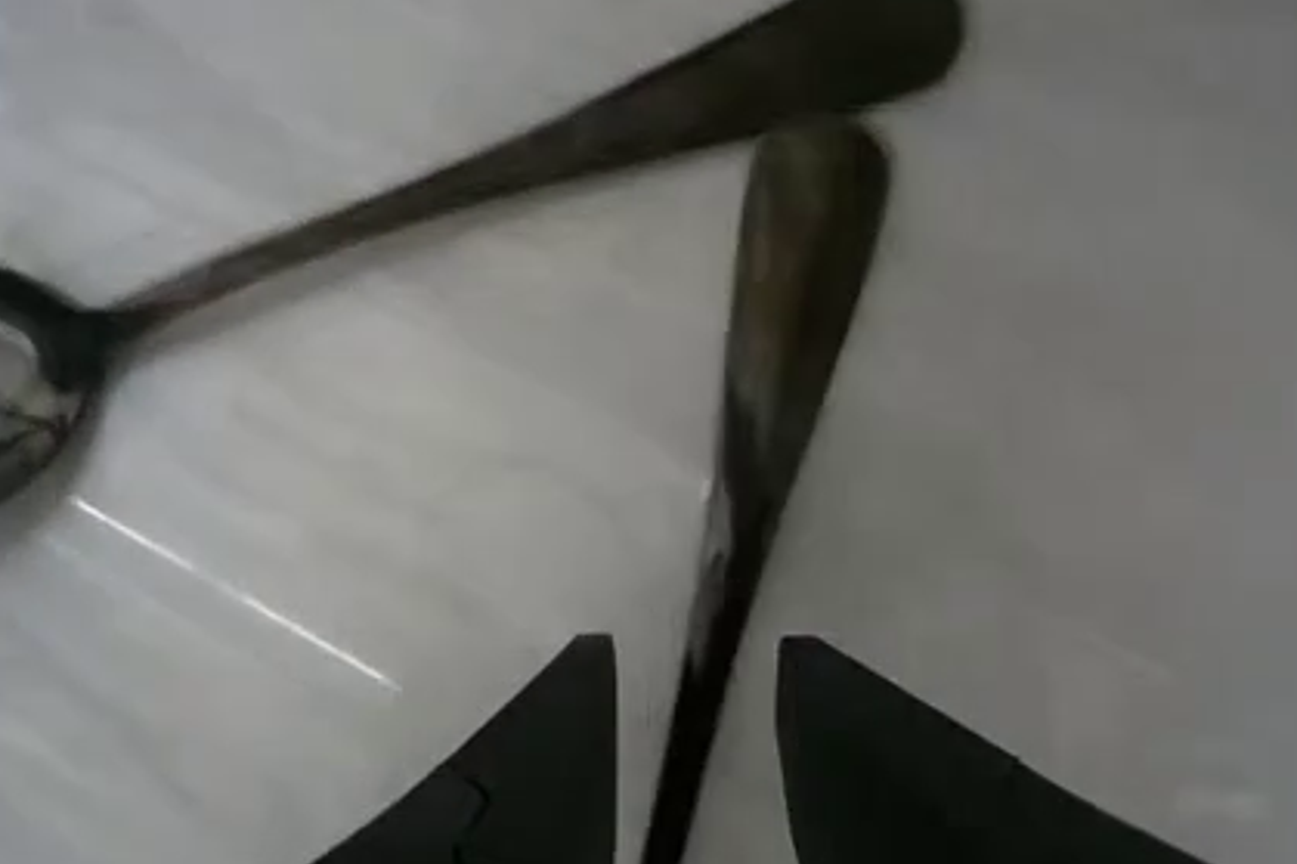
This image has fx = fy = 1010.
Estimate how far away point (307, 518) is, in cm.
13.0
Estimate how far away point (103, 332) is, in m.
0.135
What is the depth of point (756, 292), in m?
0.121
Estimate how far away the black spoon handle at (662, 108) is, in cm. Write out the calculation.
Actual size ≈ 11.3 cm
Opposite edges: (125, 304), (957, 2)
Size in pixels = √((957 − 125)² + (304 − 2)²) = 885 px
Depth = focal length × actual size / size in pixels = 1010 × 11.3 / 885 = 12.9 cm
